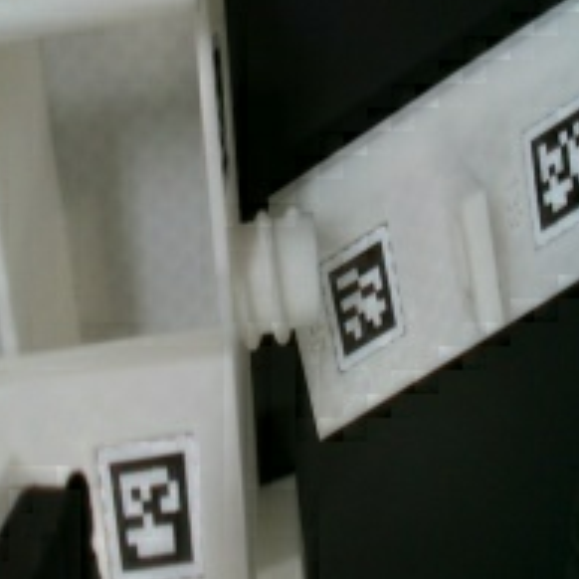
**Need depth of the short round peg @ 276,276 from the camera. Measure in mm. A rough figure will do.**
139 millimeters

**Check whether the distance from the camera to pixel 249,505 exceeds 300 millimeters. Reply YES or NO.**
NO

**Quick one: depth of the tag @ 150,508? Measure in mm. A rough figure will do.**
132 millimeters

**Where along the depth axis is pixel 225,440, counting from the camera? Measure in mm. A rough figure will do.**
128 millimeters

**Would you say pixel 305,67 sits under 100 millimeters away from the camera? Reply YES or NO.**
NO

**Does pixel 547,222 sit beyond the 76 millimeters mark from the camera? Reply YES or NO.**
YES

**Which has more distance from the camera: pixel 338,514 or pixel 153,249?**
pixel 338,514

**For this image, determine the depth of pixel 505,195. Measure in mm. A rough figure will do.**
165 millimeters

